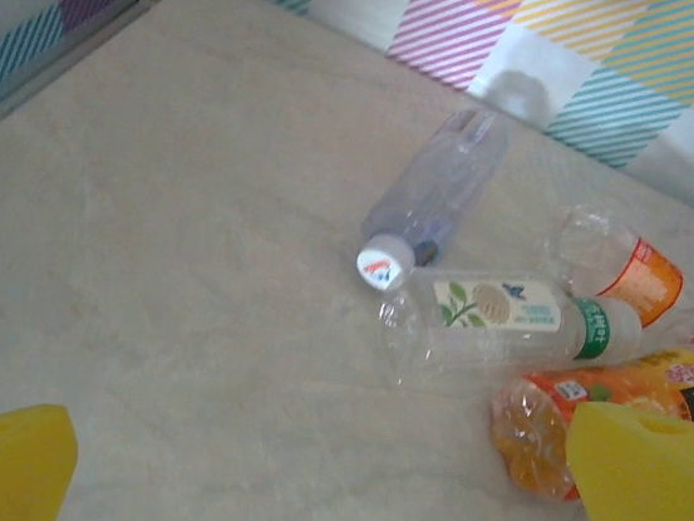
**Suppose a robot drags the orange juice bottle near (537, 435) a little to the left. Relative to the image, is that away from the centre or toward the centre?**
toward the centre

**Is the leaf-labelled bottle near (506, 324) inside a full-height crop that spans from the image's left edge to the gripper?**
no

